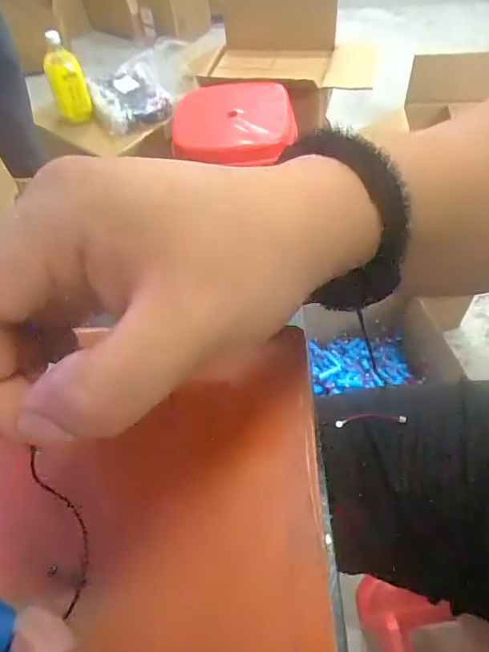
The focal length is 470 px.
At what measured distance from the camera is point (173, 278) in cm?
12.1

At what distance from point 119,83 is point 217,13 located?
44.63 inches

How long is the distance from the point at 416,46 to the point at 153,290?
2703 mm

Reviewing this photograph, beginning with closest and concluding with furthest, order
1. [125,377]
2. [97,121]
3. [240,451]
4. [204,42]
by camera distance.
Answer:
[125,377] → [240,451] → [97,121] → [204,42]

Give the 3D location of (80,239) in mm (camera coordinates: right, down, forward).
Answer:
(-41, -22, 118)

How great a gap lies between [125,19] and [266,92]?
1628 mm

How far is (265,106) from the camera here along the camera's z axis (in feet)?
3.458

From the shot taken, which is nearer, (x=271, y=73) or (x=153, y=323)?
(x=153, y=323)

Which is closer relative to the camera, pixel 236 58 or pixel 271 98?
pixel 271 98

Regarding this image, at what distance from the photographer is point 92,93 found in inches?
45.11

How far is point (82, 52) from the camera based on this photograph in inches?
83.92

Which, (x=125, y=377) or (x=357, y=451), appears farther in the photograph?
(x=357, y=451)

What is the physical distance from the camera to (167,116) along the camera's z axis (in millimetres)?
1167

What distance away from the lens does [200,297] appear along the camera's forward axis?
0.399 ft

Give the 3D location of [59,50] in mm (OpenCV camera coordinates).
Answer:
(-417, -623, 1065)

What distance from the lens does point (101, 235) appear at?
0.391ft

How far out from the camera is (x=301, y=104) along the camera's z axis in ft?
3.994

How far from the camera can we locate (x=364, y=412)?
0.414m

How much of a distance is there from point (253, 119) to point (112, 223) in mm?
1069

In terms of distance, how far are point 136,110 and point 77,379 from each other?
46.41 inches

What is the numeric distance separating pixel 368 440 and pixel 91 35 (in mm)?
2449

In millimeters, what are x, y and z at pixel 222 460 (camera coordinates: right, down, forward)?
(-9, 55, 195)

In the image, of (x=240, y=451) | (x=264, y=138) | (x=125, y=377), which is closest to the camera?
(x=125, y=377)
